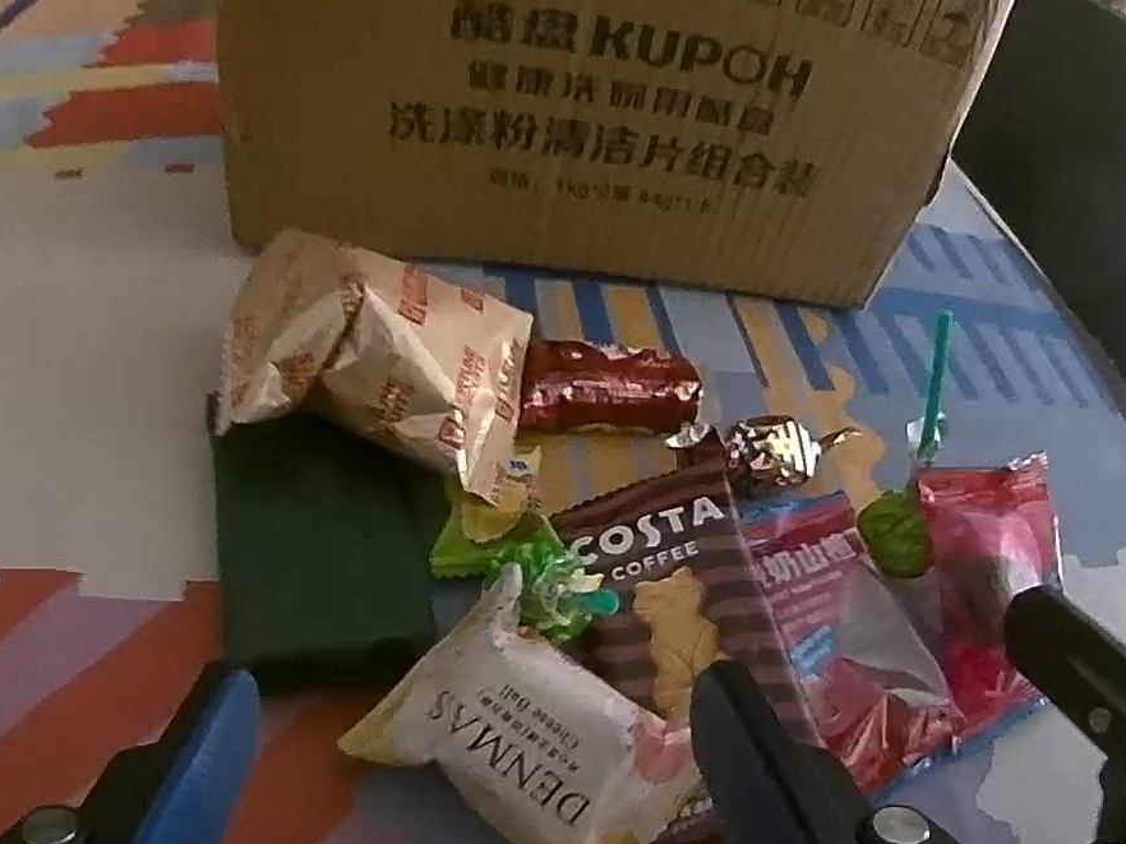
### Moving the beige packet at <378, 356> away from the photo's centre by pushing: which side is the pusher on, left or right?
[A] left [B] right
B

### If you extend the line from the dark red bar through the beige packet at <378, 356> beyond the beige packet at <378, 356>, does it keep heading right or left horizontally?
[A] left [B] right
A

